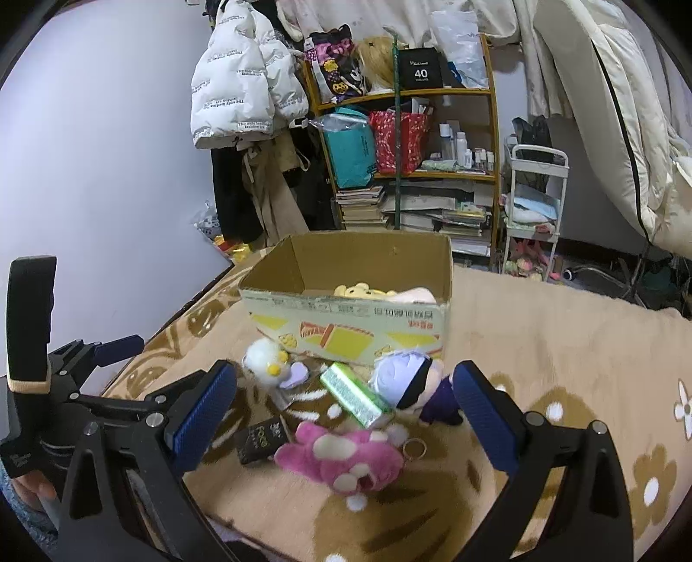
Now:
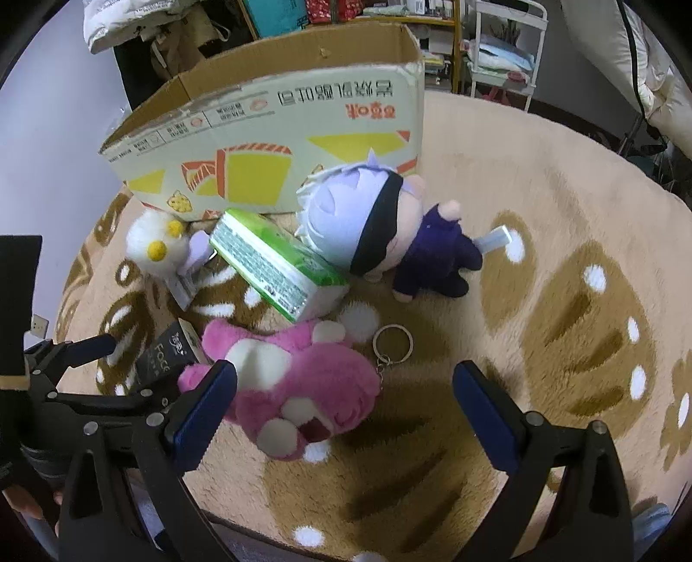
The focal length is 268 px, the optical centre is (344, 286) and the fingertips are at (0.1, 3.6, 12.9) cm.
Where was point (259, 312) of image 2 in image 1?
[337, 421]
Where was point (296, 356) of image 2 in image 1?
[360, 445]
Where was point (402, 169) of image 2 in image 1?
[433, 352]
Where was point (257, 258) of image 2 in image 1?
[350, 393]
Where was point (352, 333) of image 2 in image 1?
[392, 439]
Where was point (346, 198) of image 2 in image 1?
[401, 369]
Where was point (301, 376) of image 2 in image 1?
[363, 454]
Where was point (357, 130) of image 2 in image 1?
[412, 332]
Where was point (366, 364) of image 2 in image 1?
[397, 454]
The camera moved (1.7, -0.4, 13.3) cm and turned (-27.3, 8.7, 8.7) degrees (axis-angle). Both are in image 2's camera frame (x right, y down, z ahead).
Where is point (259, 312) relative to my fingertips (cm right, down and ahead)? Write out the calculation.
Match in image 1: (337, 421)
Lens distortion: too large to triangulate
Depth by eye ~ 17.8 cm
Right of the camera ~ -5.9 cm
Down from the camera ~ 1.8 cm
From the fingertips = (right, down, depth) - fingertips = (-5.9, 1.8, 17.8) - (0.1, 3.6, 12.9) = (-6.0, -1.8, 4.9) cm
Would closing now pinch that exact spot? no
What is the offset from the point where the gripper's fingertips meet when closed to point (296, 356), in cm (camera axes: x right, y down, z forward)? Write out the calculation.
Match in image 1: (360, 445)
Lens distortion: too large to triangulate
Depth by eye ~ 12.9 cm
Right of the camera ~ -2.4 cm
Down from the camera ~ 3.5 cm
From the fingertips = (right, down, depth) - fingertips = (-2.4, 3.5, 12.9) - (0.1, 3.6, 12.9) = (-2.5, -0.1, 0.0) cm
Would closing now pinch that exact spot? maybe
